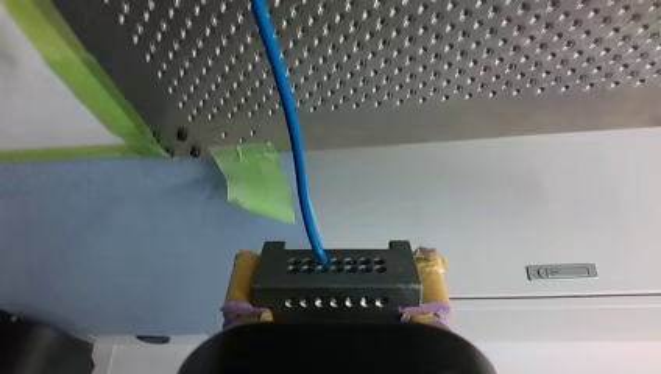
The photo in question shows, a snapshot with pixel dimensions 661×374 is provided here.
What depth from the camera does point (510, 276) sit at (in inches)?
31.89

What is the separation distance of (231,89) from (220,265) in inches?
13.75

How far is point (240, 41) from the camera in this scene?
0.364 metres

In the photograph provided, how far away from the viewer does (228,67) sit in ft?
1.293

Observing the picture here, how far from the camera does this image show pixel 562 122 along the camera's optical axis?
44.3cm

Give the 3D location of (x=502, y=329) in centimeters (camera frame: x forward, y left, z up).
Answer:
(88.7, -32.1, -24.4)

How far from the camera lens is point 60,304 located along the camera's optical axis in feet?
2.655

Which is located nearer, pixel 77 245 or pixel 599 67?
pixel 599 67

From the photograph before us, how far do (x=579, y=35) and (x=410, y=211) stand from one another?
32.7 centimetres

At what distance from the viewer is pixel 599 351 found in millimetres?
925

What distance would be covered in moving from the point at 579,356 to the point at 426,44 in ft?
2.676

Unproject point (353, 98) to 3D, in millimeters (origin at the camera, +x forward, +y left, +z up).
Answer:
(420, -18, 91)

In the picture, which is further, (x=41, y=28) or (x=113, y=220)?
(x=113, y=220)

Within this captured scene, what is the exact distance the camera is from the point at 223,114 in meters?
0.444

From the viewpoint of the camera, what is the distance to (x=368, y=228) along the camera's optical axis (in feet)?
2.222

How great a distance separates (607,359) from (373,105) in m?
0.806

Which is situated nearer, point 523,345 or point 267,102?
point 267,102
